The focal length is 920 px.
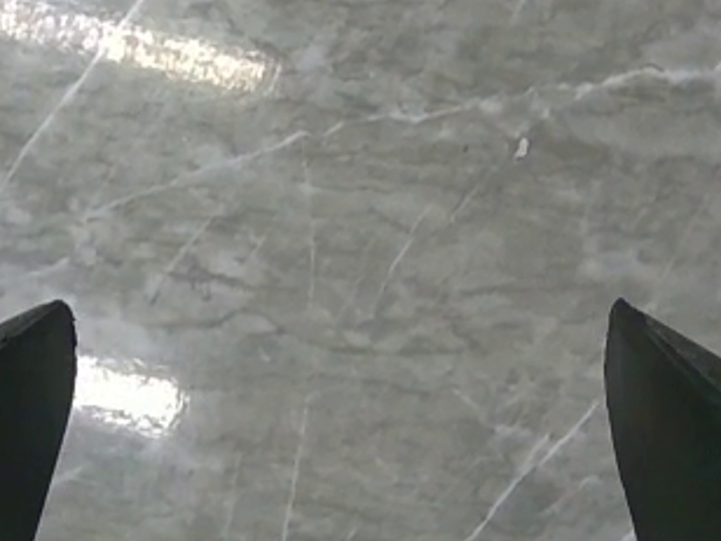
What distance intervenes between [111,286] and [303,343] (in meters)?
0.079

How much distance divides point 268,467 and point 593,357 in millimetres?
132

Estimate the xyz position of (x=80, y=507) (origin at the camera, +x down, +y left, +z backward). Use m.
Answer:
(0.093, 0.110, -0.369)

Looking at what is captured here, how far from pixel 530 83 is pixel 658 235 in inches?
2.95

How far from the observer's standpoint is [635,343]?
0.440 feet

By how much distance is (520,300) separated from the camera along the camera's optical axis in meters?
0.350

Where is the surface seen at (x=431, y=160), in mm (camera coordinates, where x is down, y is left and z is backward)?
(-42, -27, -350)

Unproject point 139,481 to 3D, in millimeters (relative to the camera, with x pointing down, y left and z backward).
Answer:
(82, 87, -366)

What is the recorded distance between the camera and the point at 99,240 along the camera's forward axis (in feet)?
1.189

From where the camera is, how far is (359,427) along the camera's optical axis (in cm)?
35.8

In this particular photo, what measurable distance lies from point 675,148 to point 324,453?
0.176 meters

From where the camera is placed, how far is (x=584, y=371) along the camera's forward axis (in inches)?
13.76

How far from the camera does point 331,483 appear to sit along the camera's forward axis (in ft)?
1.181

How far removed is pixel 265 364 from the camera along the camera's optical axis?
1.180 ft

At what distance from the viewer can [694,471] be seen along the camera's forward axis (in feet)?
0.357

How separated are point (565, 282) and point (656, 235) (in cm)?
3.8

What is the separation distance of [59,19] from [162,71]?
0.047 m

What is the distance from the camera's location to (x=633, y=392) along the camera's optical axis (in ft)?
0.439
